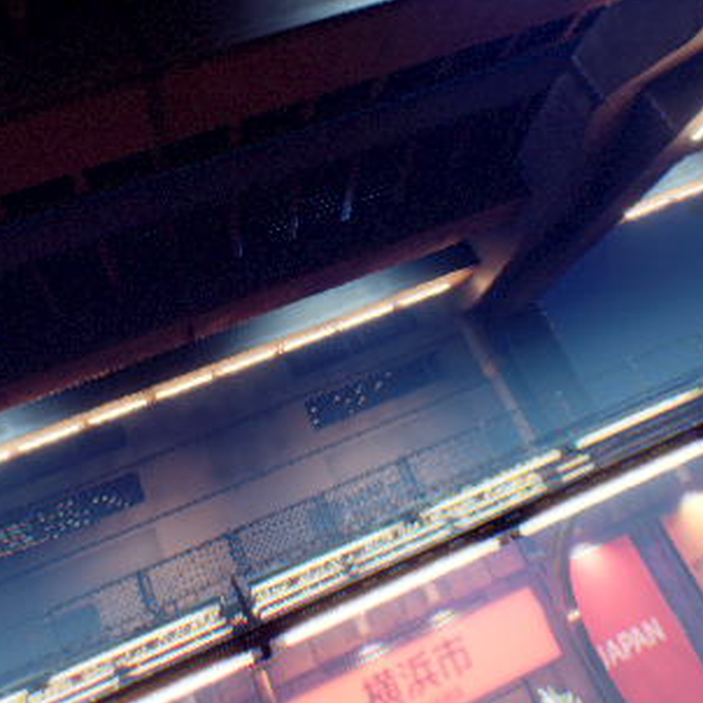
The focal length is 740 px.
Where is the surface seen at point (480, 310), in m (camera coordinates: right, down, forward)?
(5.38, -1.98, 33.40)

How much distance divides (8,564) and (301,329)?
72.5 feet

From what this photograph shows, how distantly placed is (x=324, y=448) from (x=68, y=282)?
81.1 feet

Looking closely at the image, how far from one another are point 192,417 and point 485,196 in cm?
2372

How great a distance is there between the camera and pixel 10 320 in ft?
64.3

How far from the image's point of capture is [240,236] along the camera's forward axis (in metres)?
21.0

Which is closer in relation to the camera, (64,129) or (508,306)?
(64,129)

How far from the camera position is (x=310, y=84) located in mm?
12526

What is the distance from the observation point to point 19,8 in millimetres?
9481

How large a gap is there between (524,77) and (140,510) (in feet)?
96.3

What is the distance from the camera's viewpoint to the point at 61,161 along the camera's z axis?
11.4 m

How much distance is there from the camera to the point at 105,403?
2514 cm

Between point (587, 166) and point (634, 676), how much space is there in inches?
505

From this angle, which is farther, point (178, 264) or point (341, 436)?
point (341, 436)

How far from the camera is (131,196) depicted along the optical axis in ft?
58.7

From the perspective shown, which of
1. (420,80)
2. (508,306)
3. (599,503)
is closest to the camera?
(420,80)

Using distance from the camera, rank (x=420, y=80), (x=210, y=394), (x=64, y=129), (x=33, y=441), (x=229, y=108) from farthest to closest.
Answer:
1. (x=210, y=394)
2. (x=33, y=441)
3. (x=420, y=80)
4. (x=229, y=108)
5. (x=64, y=129)

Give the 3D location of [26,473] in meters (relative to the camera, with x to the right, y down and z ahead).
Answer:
(-17.64, 6.48, 40.24)

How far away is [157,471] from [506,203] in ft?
82.3

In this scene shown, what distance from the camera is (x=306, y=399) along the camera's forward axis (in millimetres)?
42724

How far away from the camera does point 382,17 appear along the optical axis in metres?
11.6

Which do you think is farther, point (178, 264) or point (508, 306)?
point (508, 306)

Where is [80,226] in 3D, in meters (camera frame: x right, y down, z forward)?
(-6.70, -3.04, 17.46)
